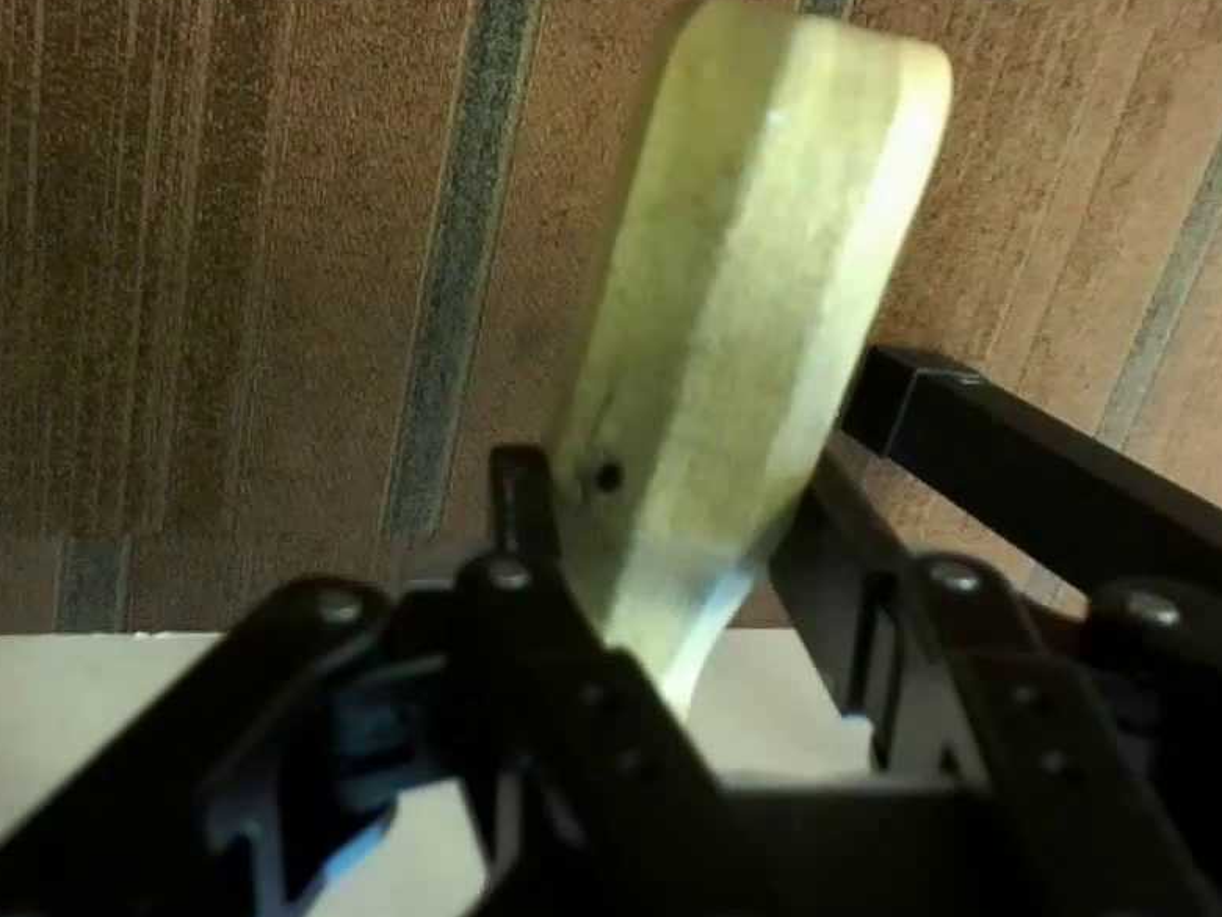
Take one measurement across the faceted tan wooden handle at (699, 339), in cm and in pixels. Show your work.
Real span ≈ 3.3 cm
Edges: (595, 302), (844, 391)
Span in the image = √((844 - 595)² + (391 - 302)²) = 264 px
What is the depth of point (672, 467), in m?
0.14
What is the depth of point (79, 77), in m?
0.87
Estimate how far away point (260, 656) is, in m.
0.11
